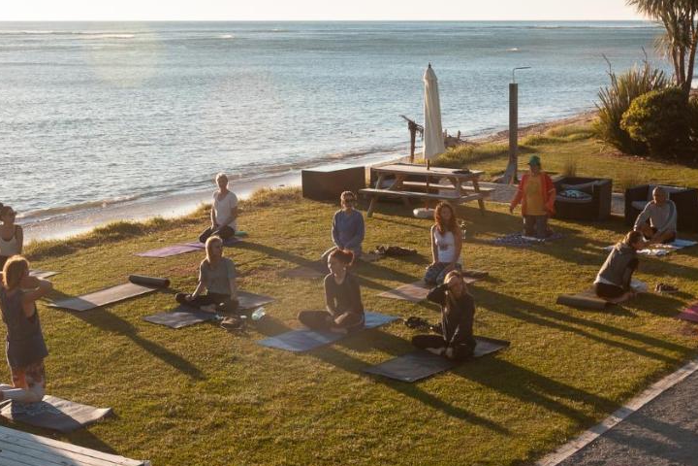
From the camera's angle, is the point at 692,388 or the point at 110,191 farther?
the point at 110,191

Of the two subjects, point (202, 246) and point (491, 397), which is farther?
point (202, 246)

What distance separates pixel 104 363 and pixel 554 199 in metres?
7.99

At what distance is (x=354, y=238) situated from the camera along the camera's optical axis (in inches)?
521

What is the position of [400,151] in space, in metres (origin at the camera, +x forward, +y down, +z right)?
(35.07, -2.69, 1.73)

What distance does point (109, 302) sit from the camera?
12300mm

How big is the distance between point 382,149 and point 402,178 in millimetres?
18135

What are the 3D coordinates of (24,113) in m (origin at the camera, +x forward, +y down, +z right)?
(58.30, -6.53, -17.61)

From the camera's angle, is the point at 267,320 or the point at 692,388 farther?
the point at 267,320

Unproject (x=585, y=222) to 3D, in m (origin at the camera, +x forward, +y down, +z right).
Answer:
(16.68, -0.16, 3.75)

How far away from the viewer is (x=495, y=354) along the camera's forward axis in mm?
10065

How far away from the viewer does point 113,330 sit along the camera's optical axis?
36.8 feet

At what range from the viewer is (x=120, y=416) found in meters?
8.60

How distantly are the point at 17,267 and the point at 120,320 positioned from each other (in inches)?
132

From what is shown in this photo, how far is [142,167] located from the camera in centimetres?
3410

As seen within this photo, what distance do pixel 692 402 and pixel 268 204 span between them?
1233 centimetres

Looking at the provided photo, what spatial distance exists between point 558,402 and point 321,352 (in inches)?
99.0

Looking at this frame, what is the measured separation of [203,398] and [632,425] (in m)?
3.53

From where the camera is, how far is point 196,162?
115ft

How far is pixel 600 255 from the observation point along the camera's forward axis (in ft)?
47.1

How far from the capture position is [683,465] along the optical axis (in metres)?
7.40

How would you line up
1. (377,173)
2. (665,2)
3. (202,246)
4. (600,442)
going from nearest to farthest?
(600,442)
(202,246)
(377,173)
(665,2)

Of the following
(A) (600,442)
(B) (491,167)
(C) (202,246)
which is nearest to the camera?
(A) (600,442)
